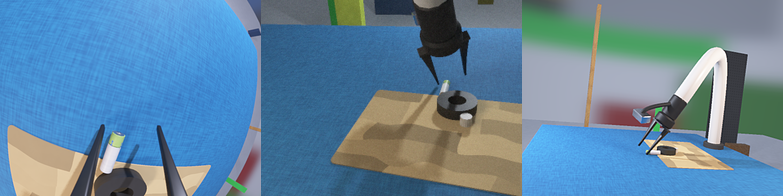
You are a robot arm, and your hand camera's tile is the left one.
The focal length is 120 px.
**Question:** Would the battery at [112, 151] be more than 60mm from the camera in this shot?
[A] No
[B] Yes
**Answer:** B

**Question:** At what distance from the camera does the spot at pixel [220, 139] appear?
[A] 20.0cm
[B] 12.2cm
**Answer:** A

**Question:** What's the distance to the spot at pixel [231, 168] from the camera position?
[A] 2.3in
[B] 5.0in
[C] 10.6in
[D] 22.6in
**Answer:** C

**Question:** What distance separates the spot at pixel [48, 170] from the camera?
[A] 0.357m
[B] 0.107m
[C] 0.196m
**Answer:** B

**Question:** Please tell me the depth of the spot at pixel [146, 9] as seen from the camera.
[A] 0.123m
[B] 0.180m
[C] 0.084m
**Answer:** A

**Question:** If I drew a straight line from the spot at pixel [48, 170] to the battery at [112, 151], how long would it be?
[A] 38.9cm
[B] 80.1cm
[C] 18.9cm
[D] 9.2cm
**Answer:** D

